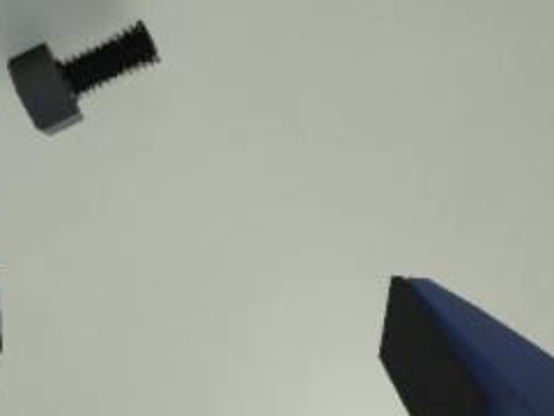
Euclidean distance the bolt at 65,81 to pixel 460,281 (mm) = 249
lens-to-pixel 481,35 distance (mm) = 339
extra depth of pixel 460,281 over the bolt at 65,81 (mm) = 151
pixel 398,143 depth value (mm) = 350
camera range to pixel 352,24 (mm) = 313
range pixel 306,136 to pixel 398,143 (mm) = 49
